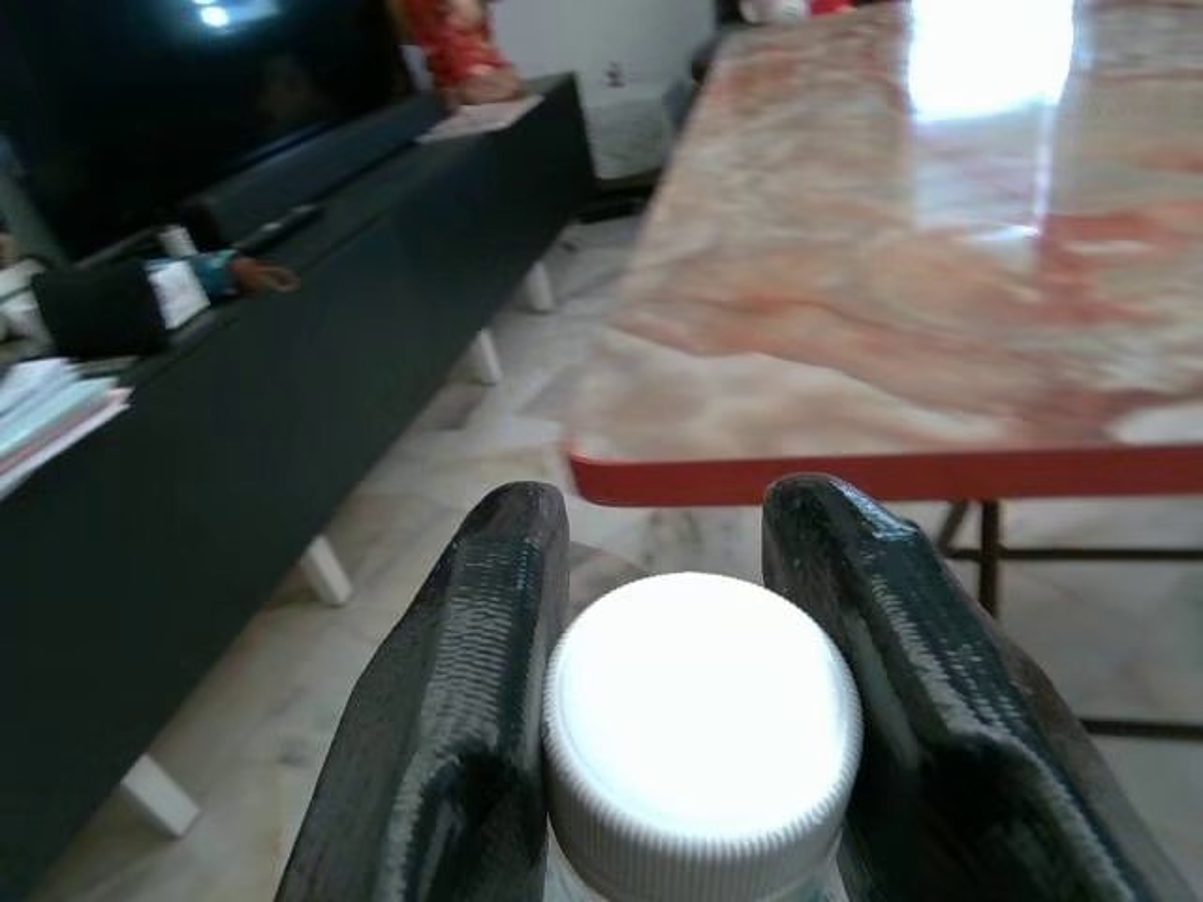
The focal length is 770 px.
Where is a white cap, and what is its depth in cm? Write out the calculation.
Position in the image: (700, 722)
Opposite edges: (546, 737), (861, 737)
Size in the image = 861 - 546 = 315 px
Actual size ≈ 2.6 cm
Depth = focal length * actual size / size in the image = 770 * 2.6 / 315 = 6.4 cm
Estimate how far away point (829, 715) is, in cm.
6.3
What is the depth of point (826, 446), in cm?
22.4
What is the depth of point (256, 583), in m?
0.967
